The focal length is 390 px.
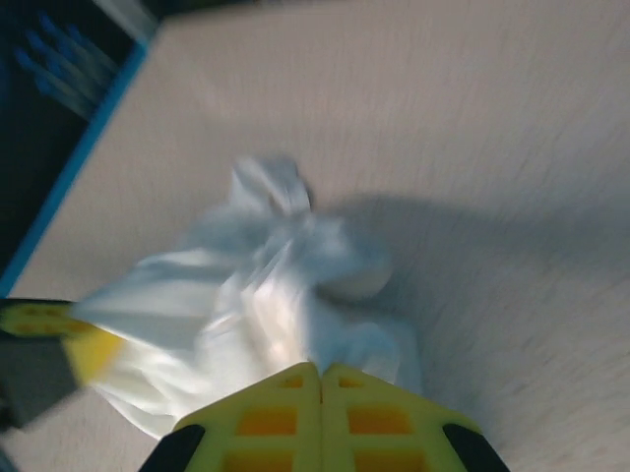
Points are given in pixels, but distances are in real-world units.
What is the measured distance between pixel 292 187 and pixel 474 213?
0.600 feet

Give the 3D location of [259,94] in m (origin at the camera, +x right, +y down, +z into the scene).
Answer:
(-0.075, -0.191, 0.506)

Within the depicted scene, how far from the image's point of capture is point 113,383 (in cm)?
23.9

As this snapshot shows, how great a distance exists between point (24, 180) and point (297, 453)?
2.625ft

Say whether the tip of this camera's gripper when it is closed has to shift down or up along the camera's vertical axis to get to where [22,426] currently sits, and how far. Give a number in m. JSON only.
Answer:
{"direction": "down", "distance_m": 0.065}

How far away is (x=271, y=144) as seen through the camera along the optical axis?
45.8 cm

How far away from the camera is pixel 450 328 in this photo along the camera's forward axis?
11.27 inches

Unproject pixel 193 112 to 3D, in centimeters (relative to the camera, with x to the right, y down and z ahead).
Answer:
(-18.1, -18.7, 56.4)

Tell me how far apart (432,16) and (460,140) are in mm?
172

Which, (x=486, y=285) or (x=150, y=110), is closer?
(x=486, y=285)

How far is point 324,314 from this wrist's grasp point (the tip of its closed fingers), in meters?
0.10

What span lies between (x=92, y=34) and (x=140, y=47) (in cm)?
9.2

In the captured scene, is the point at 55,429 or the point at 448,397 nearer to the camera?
the point at 448,397

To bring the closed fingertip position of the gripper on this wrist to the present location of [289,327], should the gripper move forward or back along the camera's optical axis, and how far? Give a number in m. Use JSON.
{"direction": "forward", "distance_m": 0.113}

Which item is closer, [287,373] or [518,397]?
[287,373]

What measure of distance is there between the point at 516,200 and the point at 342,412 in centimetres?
28.4

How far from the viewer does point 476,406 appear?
0.851 ft

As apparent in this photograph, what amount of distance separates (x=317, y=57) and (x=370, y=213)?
0.24 meters

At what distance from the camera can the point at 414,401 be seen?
0.233ft

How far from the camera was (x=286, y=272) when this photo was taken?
220 millimetres

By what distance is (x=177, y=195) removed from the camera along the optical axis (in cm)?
50.4

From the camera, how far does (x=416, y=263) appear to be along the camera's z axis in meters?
0.32

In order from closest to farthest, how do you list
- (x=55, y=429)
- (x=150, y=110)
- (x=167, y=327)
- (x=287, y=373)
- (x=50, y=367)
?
(x=287, y=373)
(x=50, y=367)
(x=167, y=327)
(x=55, y=429)
(x=150, y=110)

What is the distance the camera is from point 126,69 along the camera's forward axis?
758 millimetres

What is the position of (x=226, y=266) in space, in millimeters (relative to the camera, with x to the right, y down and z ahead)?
(-62, 19, 266)

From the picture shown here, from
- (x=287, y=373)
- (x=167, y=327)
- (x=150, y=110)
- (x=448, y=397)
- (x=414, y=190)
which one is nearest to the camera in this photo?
(x=287, y=373)

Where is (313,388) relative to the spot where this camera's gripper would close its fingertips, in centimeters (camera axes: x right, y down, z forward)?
(-0.2, -0.5, -1.7)
